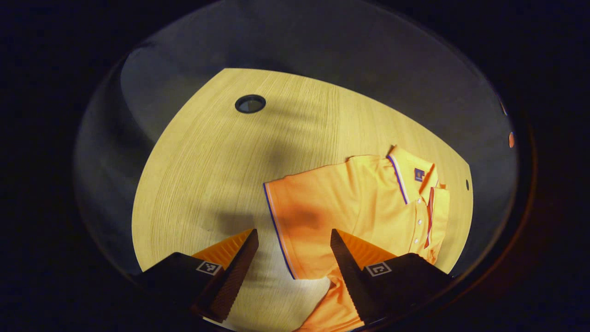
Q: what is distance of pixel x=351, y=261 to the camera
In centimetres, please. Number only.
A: 8.3
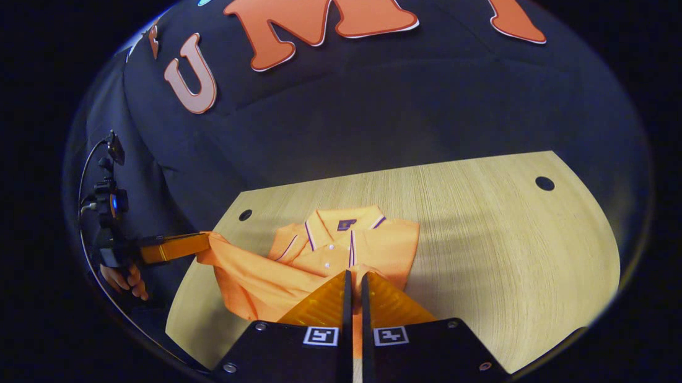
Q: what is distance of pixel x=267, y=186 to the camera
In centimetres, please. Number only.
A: 67.7
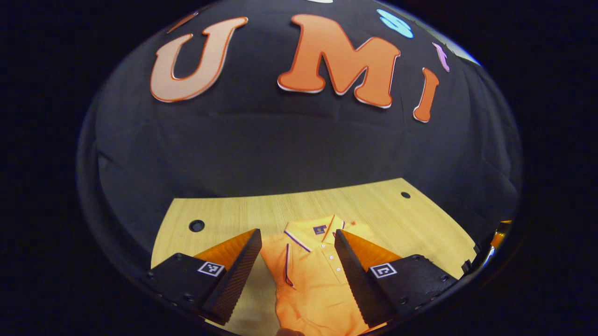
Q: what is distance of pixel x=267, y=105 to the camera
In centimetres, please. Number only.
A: 35.7
